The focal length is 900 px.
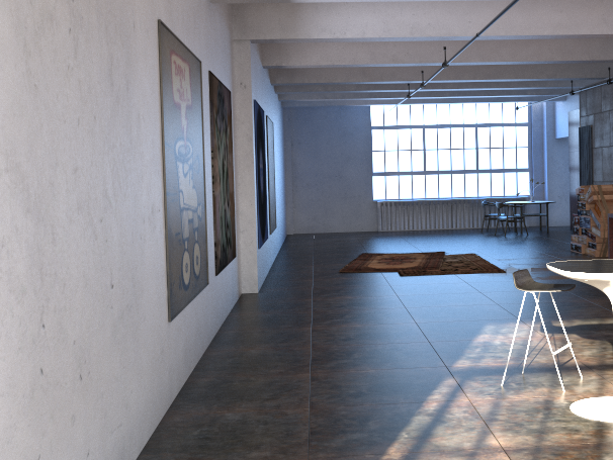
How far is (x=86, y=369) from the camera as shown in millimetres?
4182

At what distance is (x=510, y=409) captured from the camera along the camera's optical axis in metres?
5.84

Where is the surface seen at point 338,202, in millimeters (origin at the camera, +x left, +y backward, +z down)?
(-911, -25425, -776)

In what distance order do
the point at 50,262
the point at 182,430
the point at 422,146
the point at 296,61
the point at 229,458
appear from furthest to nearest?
the point at 422,146, the point at 296,61, the point at 182,430, the point at 229,458, the point at 50,262

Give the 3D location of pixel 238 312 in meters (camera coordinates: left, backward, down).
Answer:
(0.79, -10.71, 0.98)

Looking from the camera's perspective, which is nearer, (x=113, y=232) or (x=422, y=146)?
(x=113, y=232)

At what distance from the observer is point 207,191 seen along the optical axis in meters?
8.92

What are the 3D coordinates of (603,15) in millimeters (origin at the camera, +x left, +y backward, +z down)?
(-4135, -12134, -2995)

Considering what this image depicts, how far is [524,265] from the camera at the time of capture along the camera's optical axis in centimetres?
1481

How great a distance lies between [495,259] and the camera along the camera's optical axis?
16.0 metres

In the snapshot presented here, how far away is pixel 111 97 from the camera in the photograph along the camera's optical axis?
15.8 ft

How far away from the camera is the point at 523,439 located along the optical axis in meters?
5.19

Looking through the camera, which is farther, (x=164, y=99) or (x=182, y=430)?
(x=164, y=99)

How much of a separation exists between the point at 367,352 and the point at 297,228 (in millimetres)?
17543

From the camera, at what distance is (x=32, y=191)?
3.47 meters

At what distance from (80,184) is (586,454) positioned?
3021mm

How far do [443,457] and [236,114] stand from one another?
26.7 ft

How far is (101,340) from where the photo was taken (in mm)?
4478

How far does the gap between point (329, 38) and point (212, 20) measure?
9.23 feet

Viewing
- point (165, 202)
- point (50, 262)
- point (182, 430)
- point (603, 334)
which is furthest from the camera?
point (603, 334)

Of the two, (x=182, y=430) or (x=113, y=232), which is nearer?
(x=113, y=232)

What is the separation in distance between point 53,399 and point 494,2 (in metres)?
9.96

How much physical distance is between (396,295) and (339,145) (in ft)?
46.1
